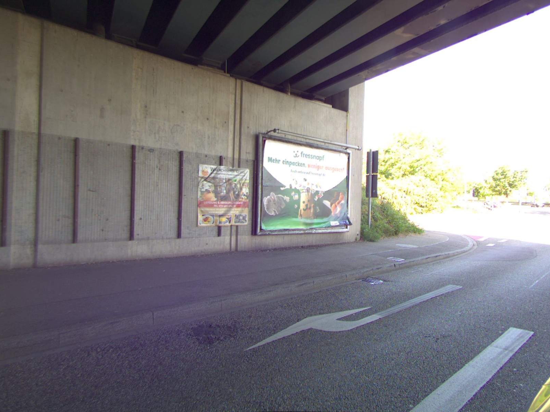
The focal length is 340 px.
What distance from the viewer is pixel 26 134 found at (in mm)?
6473

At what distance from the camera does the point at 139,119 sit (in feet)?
25.0

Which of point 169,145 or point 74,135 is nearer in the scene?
point 74,135

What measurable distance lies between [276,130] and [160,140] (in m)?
3.03

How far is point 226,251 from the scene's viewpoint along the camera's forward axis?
29.5 ft

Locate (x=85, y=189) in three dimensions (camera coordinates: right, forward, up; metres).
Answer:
(-3.78, 7.03, 0.33)

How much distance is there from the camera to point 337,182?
447 inches

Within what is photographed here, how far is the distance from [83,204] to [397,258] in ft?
24.4

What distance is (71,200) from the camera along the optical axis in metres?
6.88

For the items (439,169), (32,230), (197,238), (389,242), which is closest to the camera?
(32,230)

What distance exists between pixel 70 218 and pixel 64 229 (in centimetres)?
22

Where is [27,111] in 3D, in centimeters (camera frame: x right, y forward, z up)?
(-452, 646, 166)

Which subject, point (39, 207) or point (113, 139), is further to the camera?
point (113, 139)

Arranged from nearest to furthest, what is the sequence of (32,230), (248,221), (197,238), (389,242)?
1. (32,230)
2. (197,238)
3. (248,221)
4. (389,242)

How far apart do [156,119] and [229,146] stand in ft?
6.27

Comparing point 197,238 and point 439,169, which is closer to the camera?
point 197,238

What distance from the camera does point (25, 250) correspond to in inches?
256

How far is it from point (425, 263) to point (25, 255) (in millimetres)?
9015

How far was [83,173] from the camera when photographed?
275 inches

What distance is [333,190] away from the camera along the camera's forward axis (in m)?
11.2

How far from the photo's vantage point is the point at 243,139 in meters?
9.24

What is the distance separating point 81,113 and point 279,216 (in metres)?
5.36

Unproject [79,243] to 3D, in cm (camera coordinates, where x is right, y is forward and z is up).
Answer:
(-388, 700, -73)
